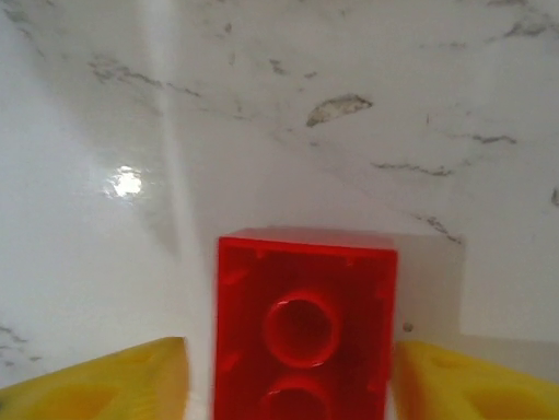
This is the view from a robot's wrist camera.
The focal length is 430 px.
Prompt: Which lies at a shorter distance from the camera: the red brick at (305, 335) or the point at (138, 53)?
Response: The red brick at (305, 335).

Prompt: Not the pixel distance, the real one: how far is the red brick at (305, 335) from the point at (554, 381)?
Response: Roughly 5.4 cm.

Prompt: Calculate the distance from the point at (326, 321) to the point at (275, 32).
Response: Roughly 6.4 cm.

Prompt: How far does the point at (326, 321) lie from the point of view of this shot?
Response: Roughly 7.9 cm.

Prompt: Find the distance between the point at (474, 25) and the camera.
Response: Roughly 8.8 cm.

Prompt: distance from camera to the point at (451, 63)?
Response: Roughly 8.9 cm.

